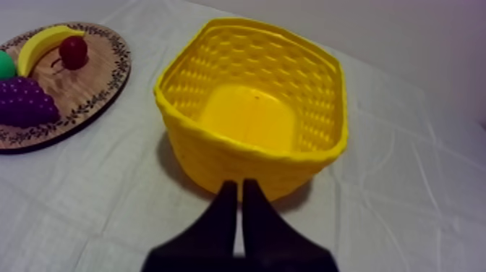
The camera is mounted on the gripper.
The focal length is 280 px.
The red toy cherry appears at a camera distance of 34.4 cm.
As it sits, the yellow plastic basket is 10.6 cm tall.
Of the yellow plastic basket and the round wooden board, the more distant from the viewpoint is the yellow plastic basket.
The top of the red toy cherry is 4.3 cm above the table.
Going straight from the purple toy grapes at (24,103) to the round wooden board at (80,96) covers 8.5 cm.
